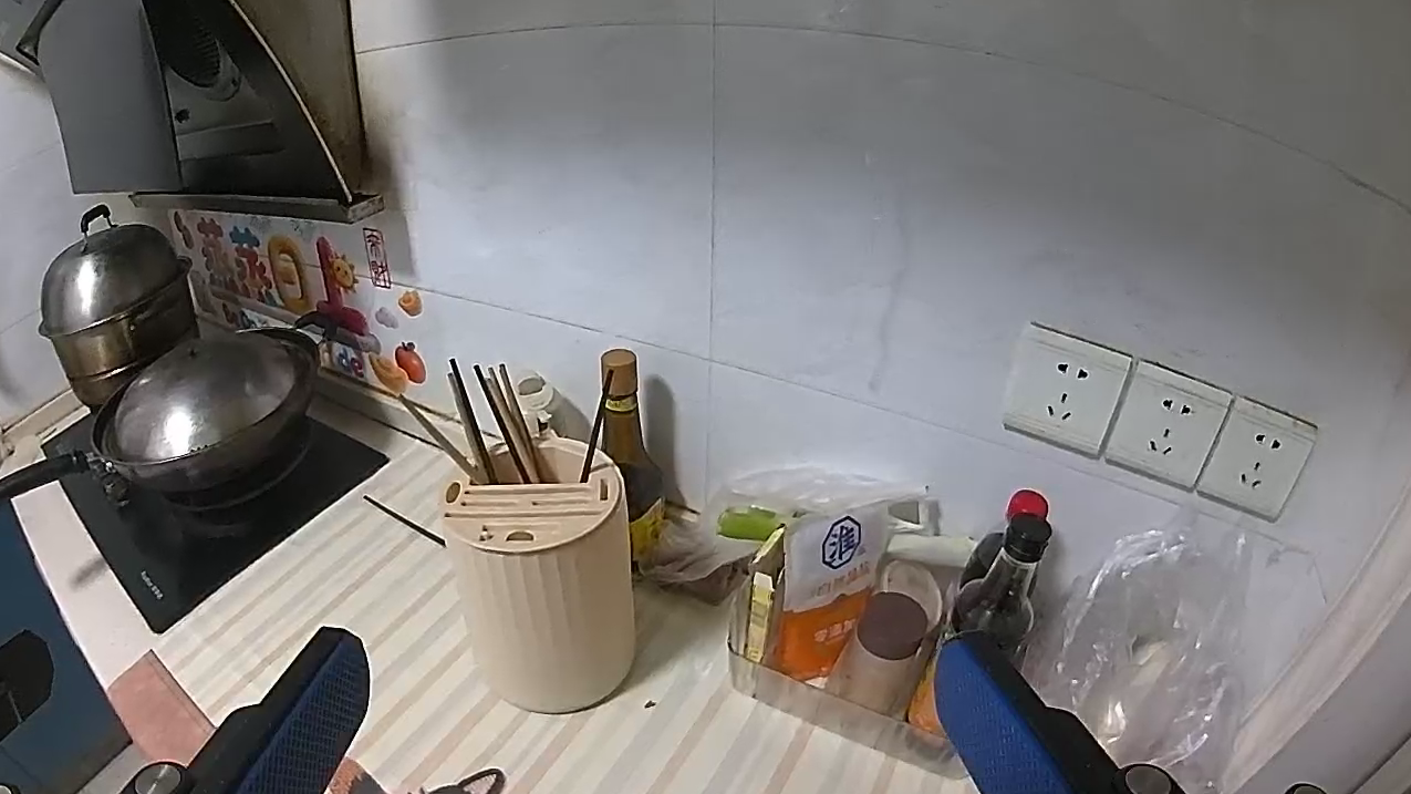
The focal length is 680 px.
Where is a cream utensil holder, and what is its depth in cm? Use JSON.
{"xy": [541, 558], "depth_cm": 43.3}
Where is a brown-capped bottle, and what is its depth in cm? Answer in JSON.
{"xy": [621, 369], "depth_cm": 55.8}
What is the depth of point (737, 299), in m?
0.53
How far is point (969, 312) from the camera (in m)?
0.44
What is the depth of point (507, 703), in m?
0.52
